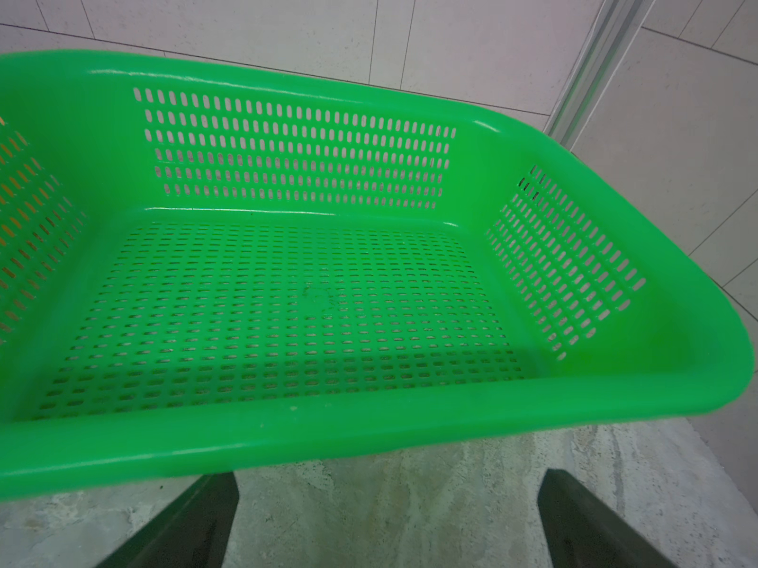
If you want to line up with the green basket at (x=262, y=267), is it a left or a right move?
left

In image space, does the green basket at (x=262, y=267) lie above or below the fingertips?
above

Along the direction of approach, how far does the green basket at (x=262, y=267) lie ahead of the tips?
0.170 meters

